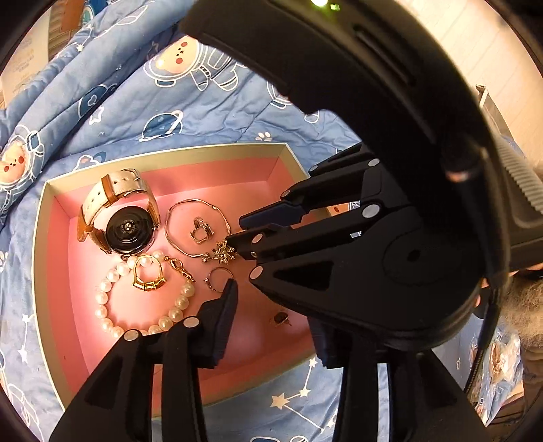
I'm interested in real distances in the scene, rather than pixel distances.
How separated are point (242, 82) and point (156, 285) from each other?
0.703 feet

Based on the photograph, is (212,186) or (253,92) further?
(253,92)

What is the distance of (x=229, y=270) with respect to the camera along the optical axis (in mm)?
147

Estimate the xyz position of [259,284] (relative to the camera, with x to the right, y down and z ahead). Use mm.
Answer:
(-5, 22, 80)

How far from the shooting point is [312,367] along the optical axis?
0.128 metres

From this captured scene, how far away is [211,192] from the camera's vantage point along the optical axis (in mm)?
172

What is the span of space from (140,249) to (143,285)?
2.6 cm

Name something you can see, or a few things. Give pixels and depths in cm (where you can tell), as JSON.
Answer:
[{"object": "beige-strapped watch", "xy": [127, 228], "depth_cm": 12.2}, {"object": "flower earring", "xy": [222, 253], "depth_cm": 14.9}, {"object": "gold ring", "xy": [147, 278]}, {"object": "pink-lined box", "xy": [163, 158], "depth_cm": 12.3}, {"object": "thin bangle", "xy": [190, 217]}, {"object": "small dark earring", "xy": [281, 319], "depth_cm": 14.2}]

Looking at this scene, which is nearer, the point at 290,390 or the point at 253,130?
the point at 290,390

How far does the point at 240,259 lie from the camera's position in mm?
154

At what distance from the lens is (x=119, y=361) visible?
52 millimetres

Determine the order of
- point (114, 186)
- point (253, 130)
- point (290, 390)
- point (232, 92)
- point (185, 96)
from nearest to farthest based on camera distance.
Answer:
point (114, 186) → point (290, 390) → point (185, 96) → point (232, 92) → point (253, 130)

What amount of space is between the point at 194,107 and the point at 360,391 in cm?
25.4

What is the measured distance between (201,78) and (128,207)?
0.473ft

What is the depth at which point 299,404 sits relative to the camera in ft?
0.360

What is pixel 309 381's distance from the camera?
0.121m

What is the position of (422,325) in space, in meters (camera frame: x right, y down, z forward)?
(0.029, 0.019, 0.029)

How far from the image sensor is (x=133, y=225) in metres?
0.125
